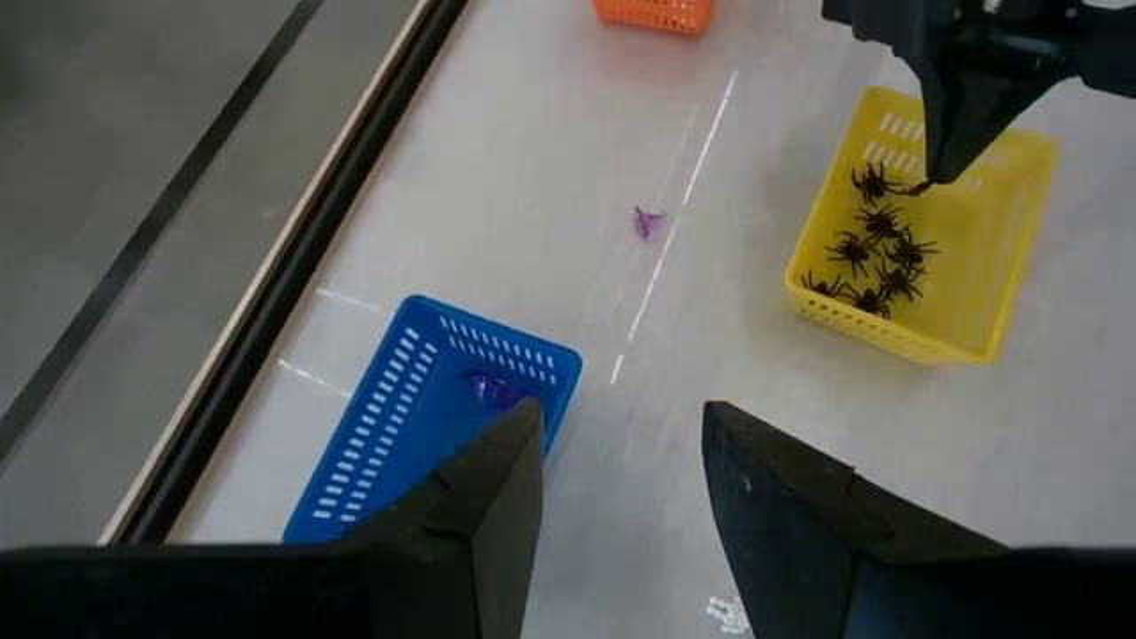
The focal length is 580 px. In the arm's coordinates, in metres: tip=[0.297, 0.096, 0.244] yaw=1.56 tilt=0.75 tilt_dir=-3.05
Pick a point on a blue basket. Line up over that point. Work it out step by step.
Blue basket: at (418, 418)
Where the gripper would land: (633, 518)
Offset right in the image ≈ -0.134 m
Offset up in the image ≈ 0.061 m
Image right, in the arm's axes = (cos(yaw), sin(yaw)) = (cos(1.56), sin(1.56)) = (0.011, 1.000)
Image up, in the arm's axes = (-sin(yaw), cos(yaw)) = (-1.000, 0.011)
Move = offset right × image right + offset up × image up = -0.134 × (0.011, 1.000) + 0.061 × (-1.000, 0.011) = (-0.062, -0.133) m
Target = tip + move = (0.297, 0.096) + (-0.062, -0.133) = (0.235, -0.037) m
Length of the move = √((-0.062)² + (-0.133)²) = 0.147 m
Lined up already (within 0.02 m)? 0.147 ≥ 0.02, so no
